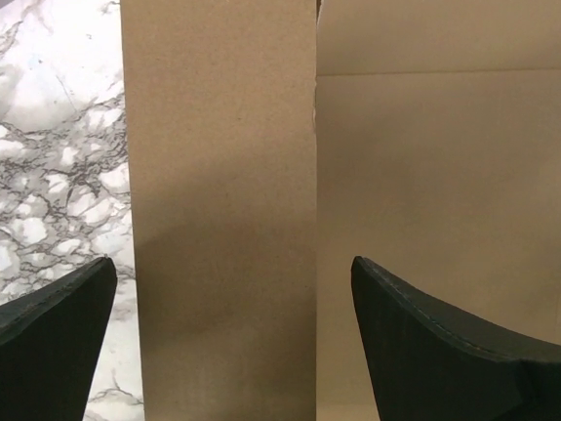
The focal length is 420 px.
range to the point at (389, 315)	11.0 cm
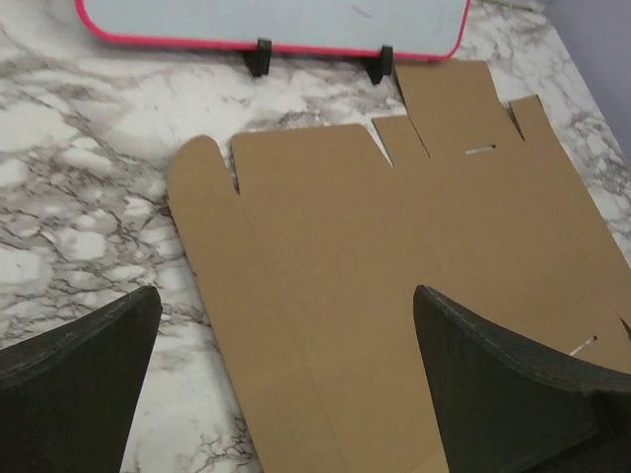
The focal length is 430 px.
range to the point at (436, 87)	53.5 cm
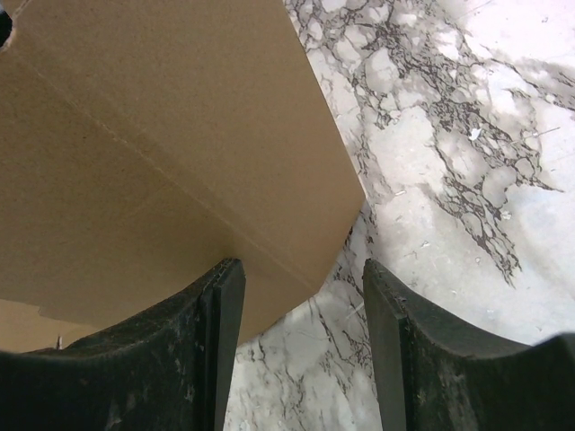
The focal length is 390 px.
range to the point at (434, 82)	25.2 cm
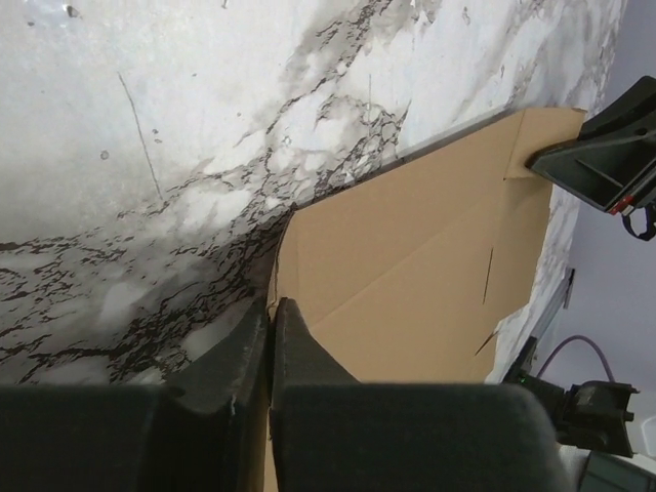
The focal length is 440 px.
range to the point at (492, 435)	3.3 cm
